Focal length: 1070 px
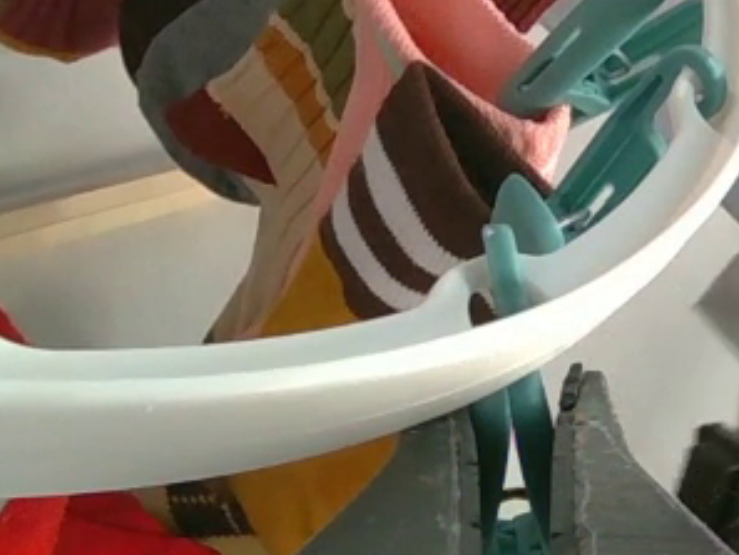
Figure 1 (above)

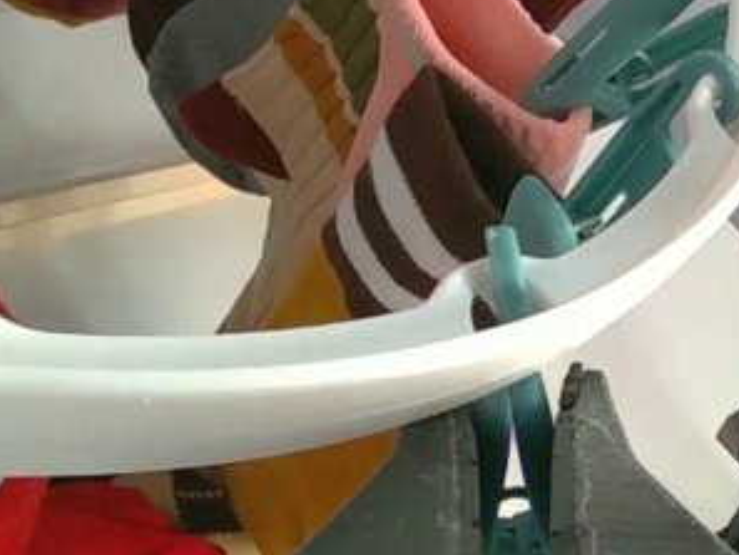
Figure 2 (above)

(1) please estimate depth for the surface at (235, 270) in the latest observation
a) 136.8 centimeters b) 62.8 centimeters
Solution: b)
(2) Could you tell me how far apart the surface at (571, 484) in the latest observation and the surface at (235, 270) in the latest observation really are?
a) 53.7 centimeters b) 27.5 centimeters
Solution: a)
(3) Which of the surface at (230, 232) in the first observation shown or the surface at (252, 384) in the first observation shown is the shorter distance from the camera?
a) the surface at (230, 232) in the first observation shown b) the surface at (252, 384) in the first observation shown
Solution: b)
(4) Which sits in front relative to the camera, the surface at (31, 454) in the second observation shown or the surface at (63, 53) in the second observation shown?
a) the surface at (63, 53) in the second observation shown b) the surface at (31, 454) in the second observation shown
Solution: b)
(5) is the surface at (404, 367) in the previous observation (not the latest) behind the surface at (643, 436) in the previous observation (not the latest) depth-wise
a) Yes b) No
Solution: b)
